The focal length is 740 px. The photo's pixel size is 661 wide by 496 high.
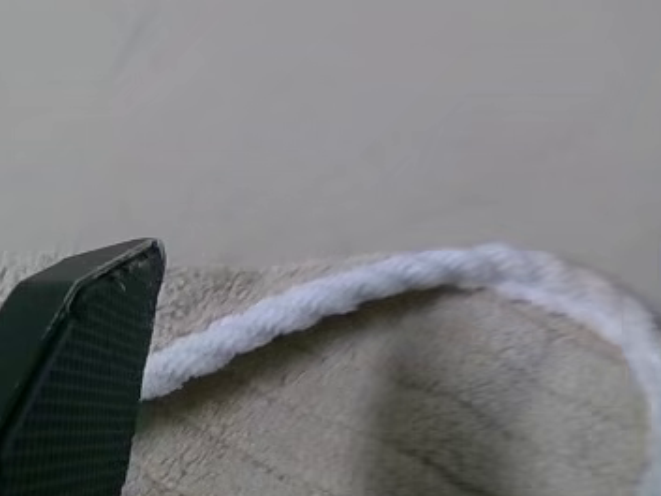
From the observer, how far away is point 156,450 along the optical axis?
14.6cm

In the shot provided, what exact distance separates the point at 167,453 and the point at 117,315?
69 millimetres

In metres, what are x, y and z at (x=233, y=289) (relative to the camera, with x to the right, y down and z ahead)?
(-0.022, 0.009, 0.166)

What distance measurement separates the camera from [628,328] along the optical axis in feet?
0.486

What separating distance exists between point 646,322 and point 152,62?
160 mm

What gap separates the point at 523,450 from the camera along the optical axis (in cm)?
13.8

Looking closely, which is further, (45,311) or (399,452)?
(399,452)

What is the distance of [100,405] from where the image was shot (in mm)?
79

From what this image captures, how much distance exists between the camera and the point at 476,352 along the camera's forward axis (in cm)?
15.0

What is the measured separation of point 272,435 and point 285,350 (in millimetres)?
18

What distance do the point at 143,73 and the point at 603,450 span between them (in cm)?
16.6

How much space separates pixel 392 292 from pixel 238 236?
4.2 centimetres

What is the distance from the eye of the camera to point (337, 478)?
0.458ft

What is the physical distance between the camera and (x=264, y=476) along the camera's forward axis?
14.2cm

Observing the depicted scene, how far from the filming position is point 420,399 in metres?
0.146

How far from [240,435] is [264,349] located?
1.8 centimetres

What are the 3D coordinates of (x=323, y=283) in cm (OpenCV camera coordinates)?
(-0.2, 0.7, 15.5)

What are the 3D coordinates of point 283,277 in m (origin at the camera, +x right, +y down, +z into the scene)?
(-0.010, 0.007, 0.166)

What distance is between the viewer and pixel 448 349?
0.151 meters

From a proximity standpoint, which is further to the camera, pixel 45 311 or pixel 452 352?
pixel 452 352
